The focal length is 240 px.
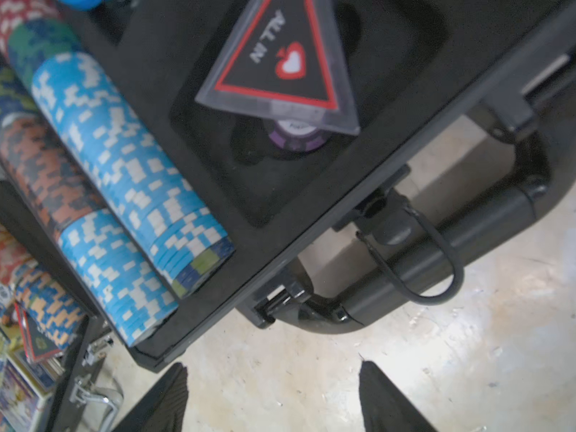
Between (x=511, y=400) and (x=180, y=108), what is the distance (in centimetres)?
21.7

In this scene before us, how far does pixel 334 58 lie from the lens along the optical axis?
0.282 feet

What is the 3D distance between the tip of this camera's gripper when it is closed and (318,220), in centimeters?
5.4

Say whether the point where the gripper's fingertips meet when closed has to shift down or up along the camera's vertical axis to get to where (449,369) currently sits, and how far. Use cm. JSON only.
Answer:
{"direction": "down", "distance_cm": 2.9}

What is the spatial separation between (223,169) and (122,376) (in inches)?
10.01

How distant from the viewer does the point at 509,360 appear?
130mm

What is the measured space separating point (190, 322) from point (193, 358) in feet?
0.359

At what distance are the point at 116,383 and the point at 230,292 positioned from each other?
0.775 feet

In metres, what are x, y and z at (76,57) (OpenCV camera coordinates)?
(-0.095, -0.066, 0.106)

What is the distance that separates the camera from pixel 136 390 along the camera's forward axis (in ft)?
0.764

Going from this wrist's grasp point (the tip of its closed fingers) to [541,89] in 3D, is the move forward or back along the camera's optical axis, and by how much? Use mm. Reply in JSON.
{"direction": "back", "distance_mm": 18}

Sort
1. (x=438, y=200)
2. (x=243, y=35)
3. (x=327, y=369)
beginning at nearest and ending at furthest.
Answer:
(x=243, y=35) < (x=438, y=200) < (x=327, y=369)

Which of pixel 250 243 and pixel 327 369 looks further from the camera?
pixel 327 369

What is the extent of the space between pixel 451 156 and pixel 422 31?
6.5cm

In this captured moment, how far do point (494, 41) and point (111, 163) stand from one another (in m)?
0.137

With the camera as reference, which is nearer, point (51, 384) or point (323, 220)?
point (323, 220)

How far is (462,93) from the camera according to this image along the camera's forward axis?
0.074 m

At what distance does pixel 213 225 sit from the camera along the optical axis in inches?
4.10

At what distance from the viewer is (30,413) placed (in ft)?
0.681

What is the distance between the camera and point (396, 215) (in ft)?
0.353

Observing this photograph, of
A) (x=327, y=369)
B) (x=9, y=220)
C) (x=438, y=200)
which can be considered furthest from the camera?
(x=9, y=220)

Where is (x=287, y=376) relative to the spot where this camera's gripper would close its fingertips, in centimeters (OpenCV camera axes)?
(0.3, 5.7, 8.1)

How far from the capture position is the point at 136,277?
0.113 m

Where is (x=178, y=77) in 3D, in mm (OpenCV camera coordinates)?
(-46, -54, 101)

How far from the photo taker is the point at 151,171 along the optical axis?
10.2 centimetres

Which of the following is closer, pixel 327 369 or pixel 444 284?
pixel 444 284

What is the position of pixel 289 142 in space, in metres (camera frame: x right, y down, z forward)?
(0.000, -0.030, 0.108)
